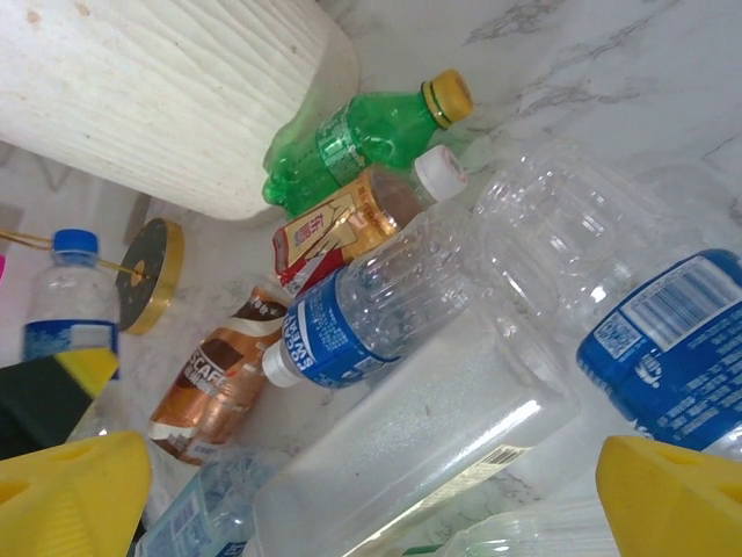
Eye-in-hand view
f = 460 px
1. To line the brown bottle near (220, 382) up vertically with the blue cap near (67, 238) in the picture, must the brown bottle near (220, 382) slide to the right?
A. no
B. yes
A. no
2. Should the camera swing left or right to carry the Pocari bottle near (73, 312) away from the centre of the view?
A. right
B. left
A. right
3. Switching this landscape shot to portrait by rotating it 90 degrees to the left, is the blue cap near (67, 238) above or below the brown bottle near (220, 382)?
A. above
B. below
B. below
4. To slide the Pocari bottle near (73, 312) away from the centre of the photo, which side of it should you push on, left or right?
A. left
B. right
B. right
